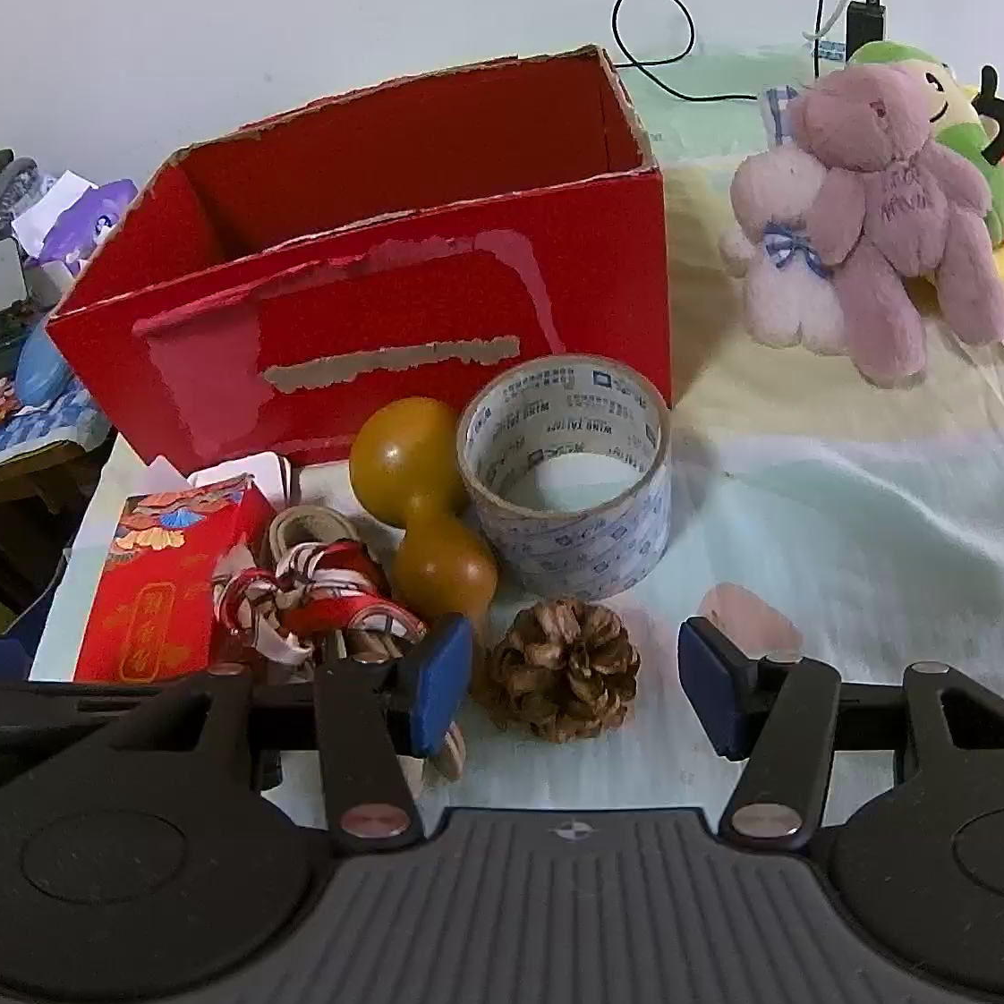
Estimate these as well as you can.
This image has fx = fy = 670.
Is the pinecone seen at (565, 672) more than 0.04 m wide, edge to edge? Yes
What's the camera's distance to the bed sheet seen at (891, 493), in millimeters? The distance from the camera to the bed sheet seen at (891, 493) is 277 mm.
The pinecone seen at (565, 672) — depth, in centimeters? The pinecone seen at (565, 672) is at a depth of 21.2 cm.
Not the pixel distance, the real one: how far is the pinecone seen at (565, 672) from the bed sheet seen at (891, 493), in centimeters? The actual distance between the pinecone seen at (565, 672) and the bed sheet seen at (891, 493) is close to 16.9 cm.
